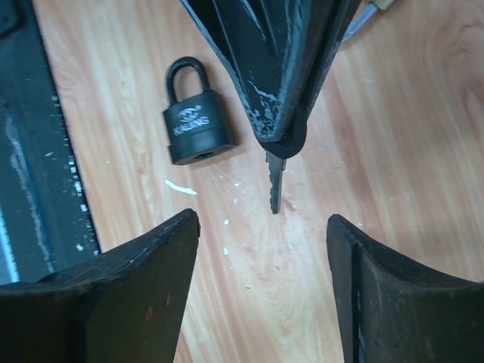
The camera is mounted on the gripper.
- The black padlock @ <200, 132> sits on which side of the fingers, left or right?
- Left
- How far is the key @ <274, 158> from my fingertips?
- About 1.2 inches
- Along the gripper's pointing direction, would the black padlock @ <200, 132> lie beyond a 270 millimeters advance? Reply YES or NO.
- NO
